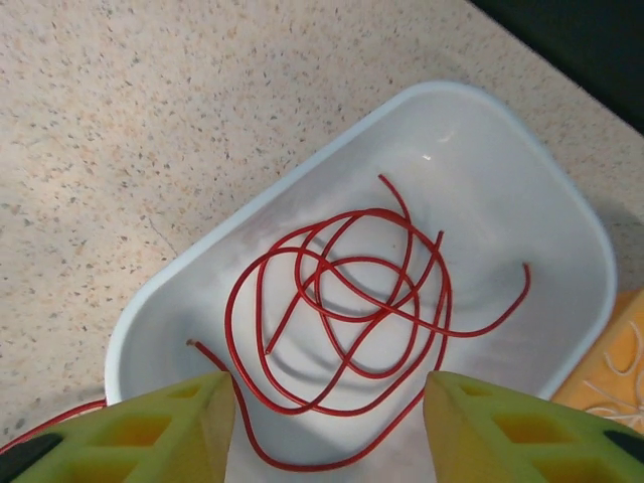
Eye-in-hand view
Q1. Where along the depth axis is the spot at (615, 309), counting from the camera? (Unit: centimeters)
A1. ~21.7 cm

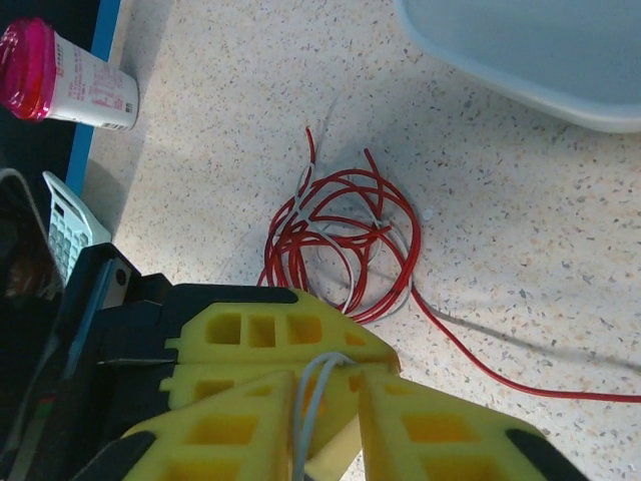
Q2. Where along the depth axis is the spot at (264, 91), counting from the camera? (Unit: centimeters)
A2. ~33.4 cm

